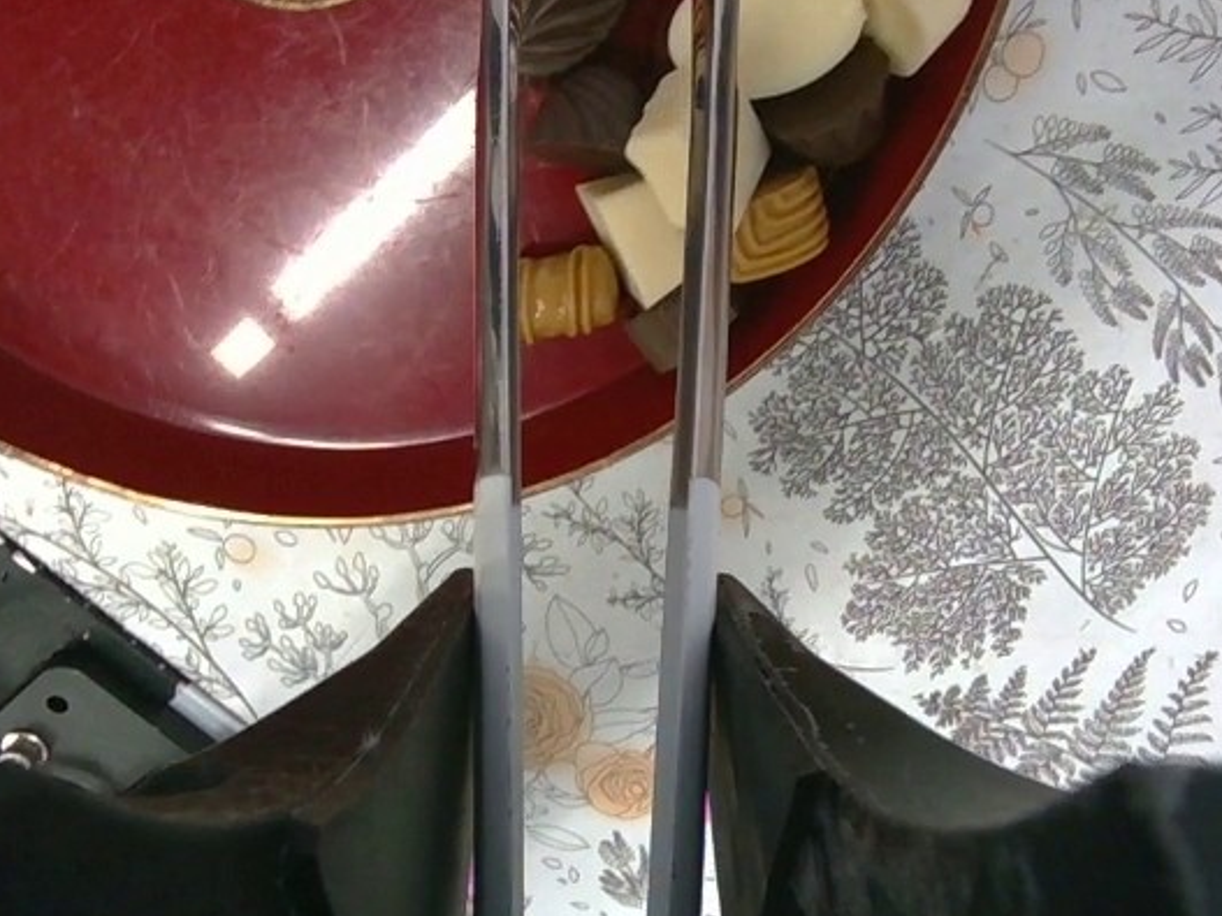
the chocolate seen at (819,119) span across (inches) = 1
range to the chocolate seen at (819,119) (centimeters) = 21
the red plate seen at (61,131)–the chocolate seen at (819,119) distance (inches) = 7
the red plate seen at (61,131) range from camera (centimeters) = 23
